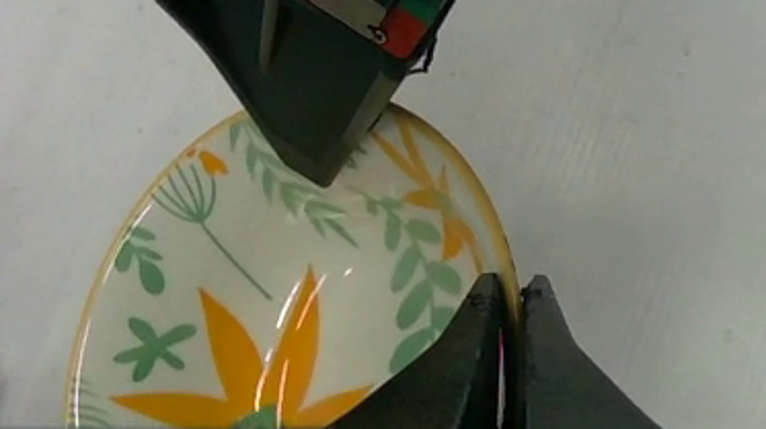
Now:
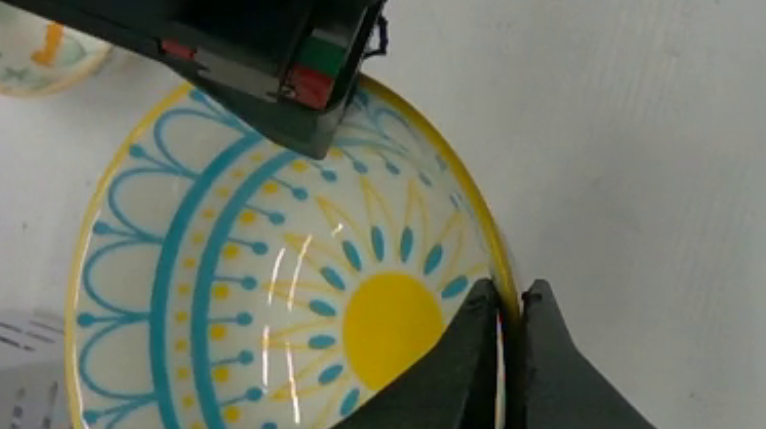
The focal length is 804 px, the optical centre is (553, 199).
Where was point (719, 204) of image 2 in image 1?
[667, 277]
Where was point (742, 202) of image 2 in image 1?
[691, 277]
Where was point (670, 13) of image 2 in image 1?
[631, 80]
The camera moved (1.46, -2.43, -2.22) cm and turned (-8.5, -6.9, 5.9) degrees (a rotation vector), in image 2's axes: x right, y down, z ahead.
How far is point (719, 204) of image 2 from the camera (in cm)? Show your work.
Match in image 1: (667, 277)
Lens distortion: small
With the camera's turn undone = (667, 277) rotated by (8.5, 6.9, -5.9) degrees = (769, 140)
Shift in y = 140 - 204 = -64 px
Pixels from centre = 140 - 199 = -59 px
Depth = (focal length · move down - pixels from centre · move ahead) / shift = (804 · (-2.43) - (-59) · (-2.22)) / (-64) = (-1953.72 - 130.98) / (-64) = -2084.7 / (-64) = 32.6 cm
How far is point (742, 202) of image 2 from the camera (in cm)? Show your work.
Match in image 1: (691, 277)
Lens distortion: small
With the camera's turn undone = (691, 277) rotated by (8.5, 6.9, -5.9) degrees = (794, 138)
Shift in y = 138 - 202 = -64 px
Pixels from centre = 138 - 199 = -61 px
Depth = (focal length · move down - pixels from centre · move ahead) / shift = (804 · (-2.43) - (-61) · (-2.22)) / (-64) = (-1953.72 - 135.42) / (-64) = -2089.14 / (-64) = 32.6 cm
